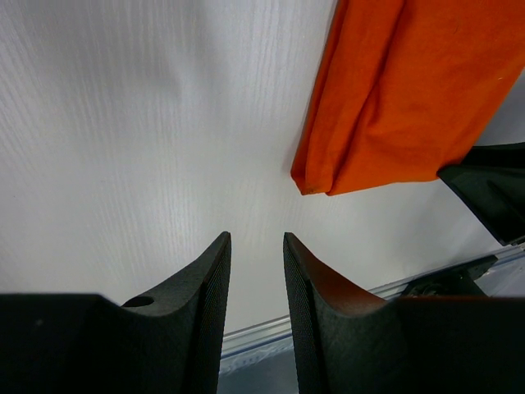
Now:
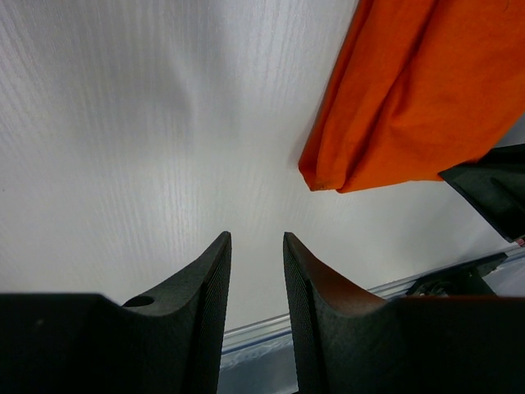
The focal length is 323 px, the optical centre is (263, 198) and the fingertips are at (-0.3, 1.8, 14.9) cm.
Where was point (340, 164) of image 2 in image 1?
[327, 169]
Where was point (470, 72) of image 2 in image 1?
[435, 84]
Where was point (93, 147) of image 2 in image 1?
[90, 147]
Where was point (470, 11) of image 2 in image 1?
[425, 35]
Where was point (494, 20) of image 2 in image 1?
[449, 40]
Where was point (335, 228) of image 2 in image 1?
[329, 230]
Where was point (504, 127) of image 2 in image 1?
[476, 129]
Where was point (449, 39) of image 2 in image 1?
[410, 58]
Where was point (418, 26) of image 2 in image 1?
[383, 49]
